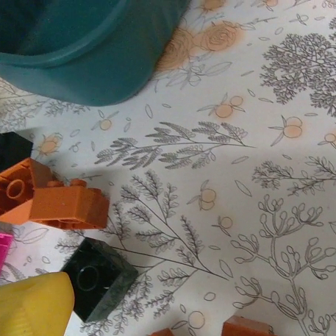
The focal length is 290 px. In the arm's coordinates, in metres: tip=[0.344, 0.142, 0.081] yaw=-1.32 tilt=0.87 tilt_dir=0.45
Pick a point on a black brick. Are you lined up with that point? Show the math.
Black brick: pixel (100, 276)
Spot straight below the gripper: (240, 290)
Gap right in the image ≈ -0.070 m
Gap up in the image ≈ 0.008 m
Image right, in the arm's axes = (cos(yaw), sin(yaw)) = (cos(-1.32), sin(-1.32)) = (0.248, -0.969)
Image up, in the arm's axes = (-sin(yaw), cos(yaw)) = (0.969, 0.248)
Move = gap right × image right + gap up × image up = -0.070 × (0.248, -0.969) + 0.008 × (0.969, 0.248) = (-0.010, 0.070) m
New position = tip + move = (0.344, 0.142) + (-0.010, 0.070) = (0.334, 0.212) m
Length of the move = √((-0.010)² + 0.070²) = 0.071 m
Lined up (within 0.02 m)? 0.071 ≥ 0.02, so no
